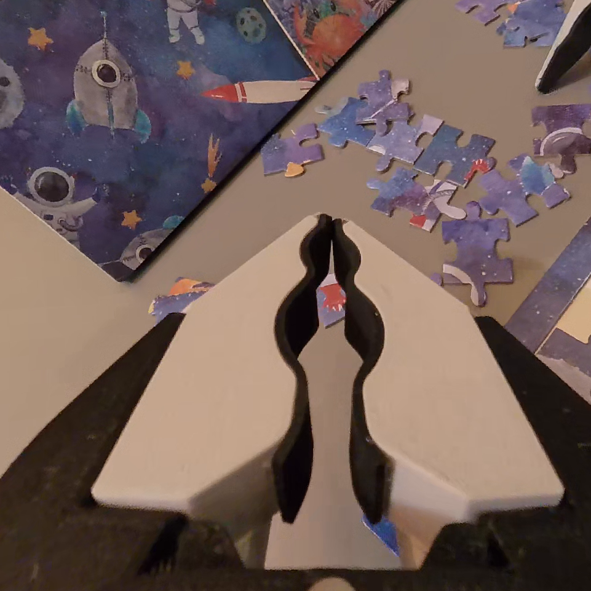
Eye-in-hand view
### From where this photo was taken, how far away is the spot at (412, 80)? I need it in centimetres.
25.6cm.

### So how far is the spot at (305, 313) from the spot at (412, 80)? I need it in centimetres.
20.3cm.

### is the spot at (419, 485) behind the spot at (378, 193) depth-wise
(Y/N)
N.

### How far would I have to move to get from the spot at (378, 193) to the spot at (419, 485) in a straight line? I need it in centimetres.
17.9cm.

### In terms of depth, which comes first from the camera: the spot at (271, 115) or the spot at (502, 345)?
The spot at (502, 345).

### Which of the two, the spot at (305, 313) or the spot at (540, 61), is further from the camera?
The spot at (540, 61).

